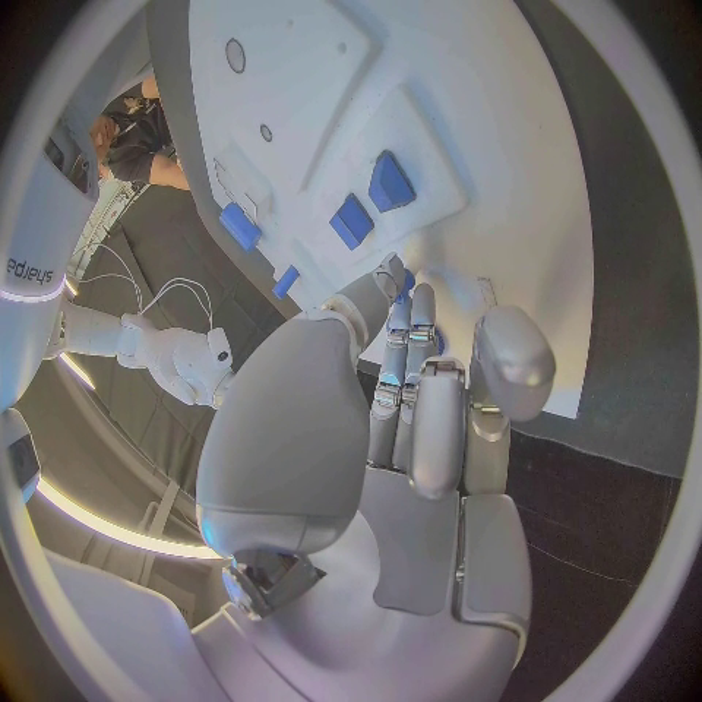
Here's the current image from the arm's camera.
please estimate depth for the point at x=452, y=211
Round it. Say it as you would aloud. Eight centimetres
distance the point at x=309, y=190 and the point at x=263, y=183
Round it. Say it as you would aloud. Seven centimetres
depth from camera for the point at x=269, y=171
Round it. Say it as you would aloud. Fourteen centimetres
